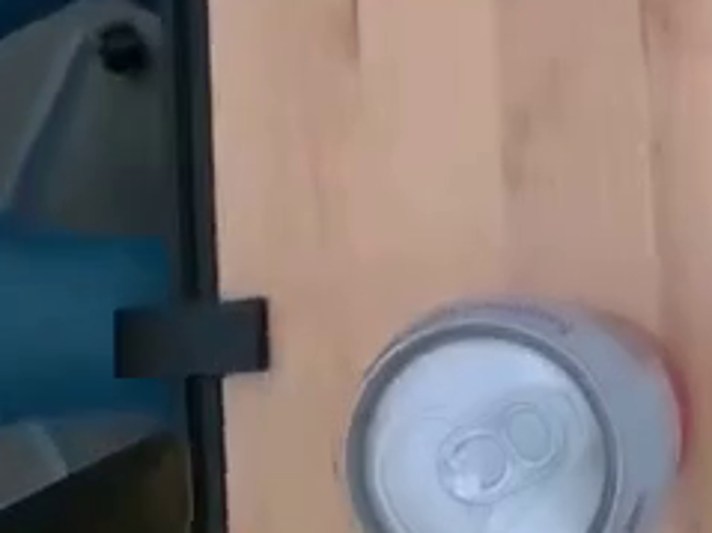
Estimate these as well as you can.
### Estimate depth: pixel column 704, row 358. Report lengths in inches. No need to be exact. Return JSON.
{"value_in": 11}

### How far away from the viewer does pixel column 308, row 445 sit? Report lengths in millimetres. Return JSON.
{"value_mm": 316}

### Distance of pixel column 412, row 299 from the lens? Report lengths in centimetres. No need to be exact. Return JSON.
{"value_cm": 31}

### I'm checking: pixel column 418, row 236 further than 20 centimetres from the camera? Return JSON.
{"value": true}

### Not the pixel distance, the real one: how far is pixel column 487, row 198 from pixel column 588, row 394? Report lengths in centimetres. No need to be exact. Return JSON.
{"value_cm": 14}

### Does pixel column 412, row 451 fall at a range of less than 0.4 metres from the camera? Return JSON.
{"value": true}

